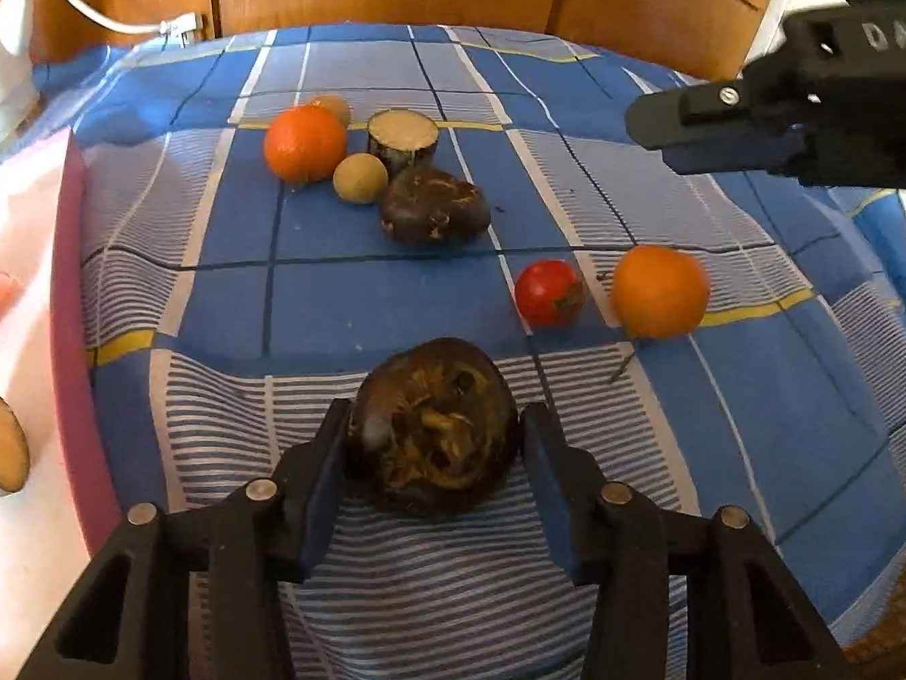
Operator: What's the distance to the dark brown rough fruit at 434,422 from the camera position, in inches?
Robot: approx. 4.1 inches
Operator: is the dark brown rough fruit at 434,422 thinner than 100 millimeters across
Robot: yes
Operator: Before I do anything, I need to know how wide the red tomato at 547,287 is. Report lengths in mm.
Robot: approx. 25 millimeters
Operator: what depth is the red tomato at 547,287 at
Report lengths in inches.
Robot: approx. 5.5 inches
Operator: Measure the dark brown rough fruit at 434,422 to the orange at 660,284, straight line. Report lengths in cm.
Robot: approx. 9.7 centimeters
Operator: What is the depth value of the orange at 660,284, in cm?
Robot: approx. 13.7 centimeters
